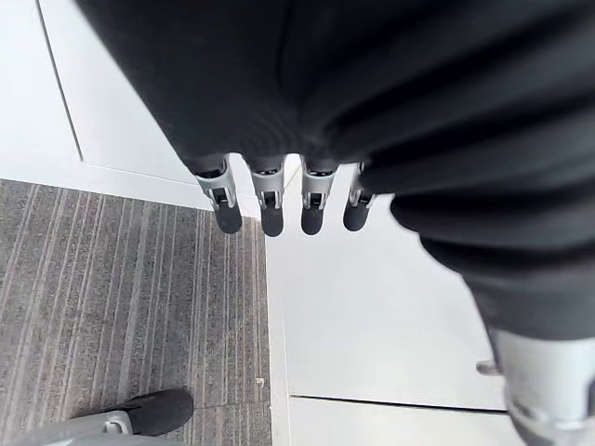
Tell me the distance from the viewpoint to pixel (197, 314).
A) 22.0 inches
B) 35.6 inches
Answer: A)
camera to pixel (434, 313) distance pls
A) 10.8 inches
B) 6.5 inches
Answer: A)
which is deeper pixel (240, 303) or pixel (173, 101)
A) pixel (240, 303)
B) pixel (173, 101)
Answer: A)
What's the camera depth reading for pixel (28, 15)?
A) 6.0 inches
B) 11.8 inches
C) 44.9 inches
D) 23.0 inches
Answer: B)
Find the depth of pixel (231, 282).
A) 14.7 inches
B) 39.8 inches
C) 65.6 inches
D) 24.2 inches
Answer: D)
